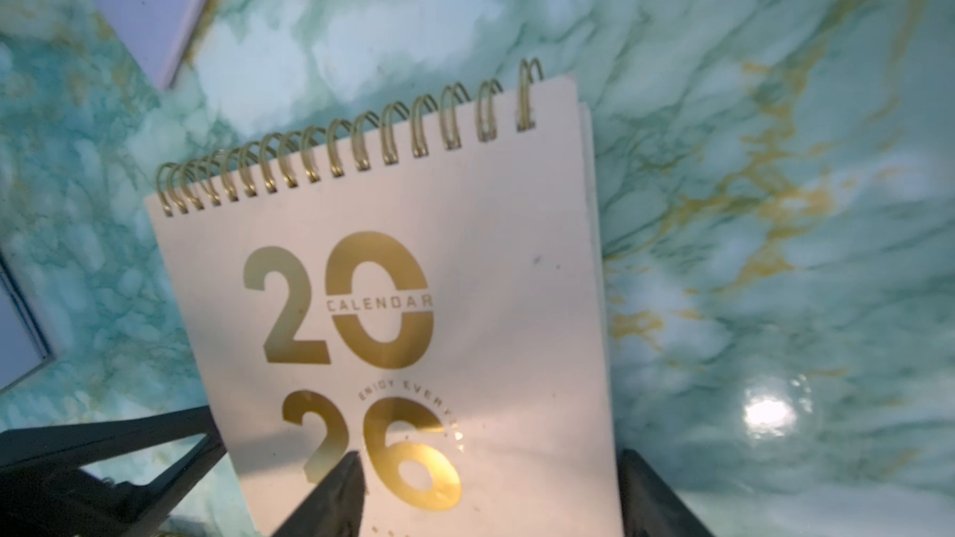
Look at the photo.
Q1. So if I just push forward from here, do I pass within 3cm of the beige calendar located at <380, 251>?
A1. no

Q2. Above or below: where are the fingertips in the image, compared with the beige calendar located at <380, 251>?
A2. In the image, the fingertips are below the beige calendar located at <380, 251>.

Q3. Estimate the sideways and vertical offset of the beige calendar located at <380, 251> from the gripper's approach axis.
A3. It's 2.8cm left and 4.8cm up.

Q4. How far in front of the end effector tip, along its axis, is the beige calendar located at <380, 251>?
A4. About 2.7cm, forward only.

